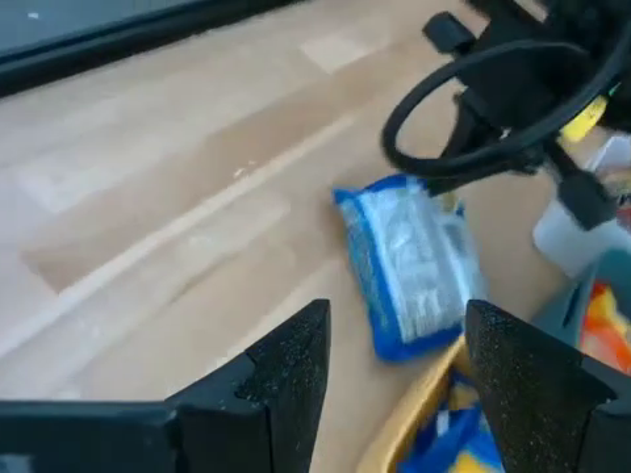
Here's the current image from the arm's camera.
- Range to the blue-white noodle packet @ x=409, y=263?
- 30.6 cm
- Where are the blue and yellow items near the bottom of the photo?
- In the yellow container
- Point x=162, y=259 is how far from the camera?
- 29.8 cm
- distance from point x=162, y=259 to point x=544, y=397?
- 27.3 cm
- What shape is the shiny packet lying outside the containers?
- Roughly rectangular
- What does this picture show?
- A robot gripper's black fingers are over a wooden surface with a shiny packet, some containers holding colourful items, and another black mechanical device nearby.
